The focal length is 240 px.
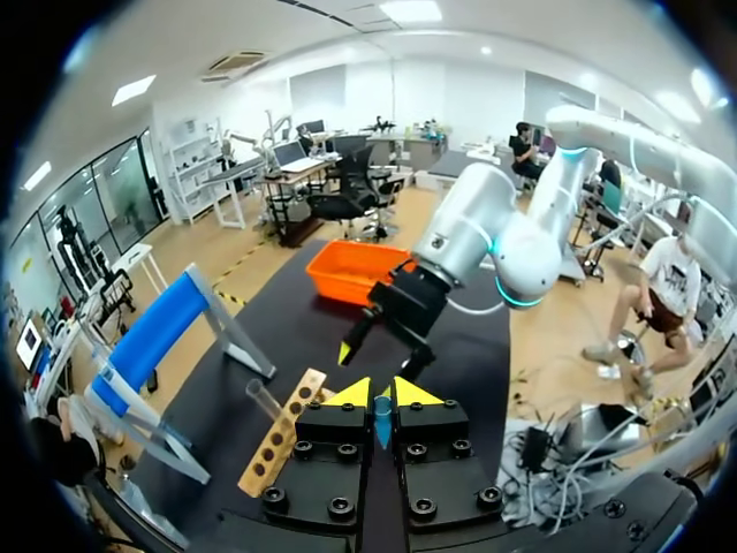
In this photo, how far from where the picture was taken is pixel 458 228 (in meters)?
0.304

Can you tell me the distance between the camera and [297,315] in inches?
23.38

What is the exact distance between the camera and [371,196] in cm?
190.1

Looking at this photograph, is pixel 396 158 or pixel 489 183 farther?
pixel 396 158

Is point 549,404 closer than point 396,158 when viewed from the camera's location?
Yes

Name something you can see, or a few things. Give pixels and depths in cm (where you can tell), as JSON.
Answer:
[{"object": "pipette", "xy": [381, 422]}, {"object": "rack", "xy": [282, 436], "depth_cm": 29.4}]

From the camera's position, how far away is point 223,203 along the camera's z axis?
372.6cm

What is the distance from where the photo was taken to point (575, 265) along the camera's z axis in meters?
1.815

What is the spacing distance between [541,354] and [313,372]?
4.923ft

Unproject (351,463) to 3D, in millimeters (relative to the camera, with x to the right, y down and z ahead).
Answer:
(-9, 56, 63)

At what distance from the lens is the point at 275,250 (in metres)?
2.306

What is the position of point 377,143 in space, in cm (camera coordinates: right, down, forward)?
(-6.6, -237.0, 350.6)

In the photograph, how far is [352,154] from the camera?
1.691m

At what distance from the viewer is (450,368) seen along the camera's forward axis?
47.2 centimetres

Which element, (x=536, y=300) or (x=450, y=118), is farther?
(x=450, y=118)

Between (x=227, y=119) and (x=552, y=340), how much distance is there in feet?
19.503

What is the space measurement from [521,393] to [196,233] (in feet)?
13.917

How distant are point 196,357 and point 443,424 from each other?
6.189 feet
